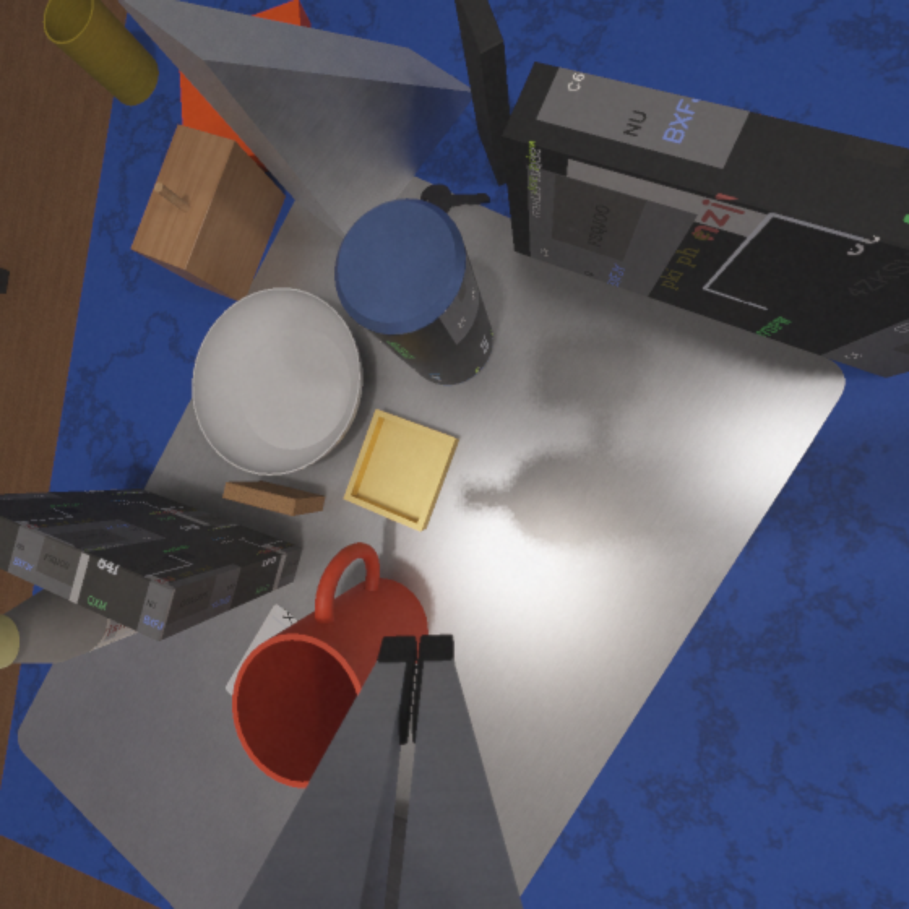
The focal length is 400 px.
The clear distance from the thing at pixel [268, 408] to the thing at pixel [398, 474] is 0.5 inches.
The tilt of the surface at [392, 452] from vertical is 90°.
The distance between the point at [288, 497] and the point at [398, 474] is 3.1 inches.
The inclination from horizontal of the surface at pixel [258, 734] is 90°.
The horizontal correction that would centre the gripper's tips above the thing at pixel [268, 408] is 7.9 inches.
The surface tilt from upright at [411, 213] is 90°.
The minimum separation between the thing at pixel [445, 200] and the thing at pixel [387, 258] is 2.6 inches.
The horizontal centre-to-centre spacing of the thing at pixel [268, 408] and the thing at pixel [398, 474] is 4.6 inches.
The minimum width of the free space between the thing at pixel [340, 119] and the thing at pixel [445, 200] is 0.7 inches.
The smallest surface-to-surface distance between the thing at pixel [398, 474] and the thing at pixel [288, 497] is 0.9 inches.
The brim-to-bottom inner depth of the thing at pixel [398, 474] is 0.5 inches.
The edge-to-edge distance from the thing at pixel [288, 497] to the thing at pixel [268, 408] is 0.4 inches.
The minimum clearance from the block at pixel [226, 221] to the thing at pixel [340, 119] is 0.4 inches.
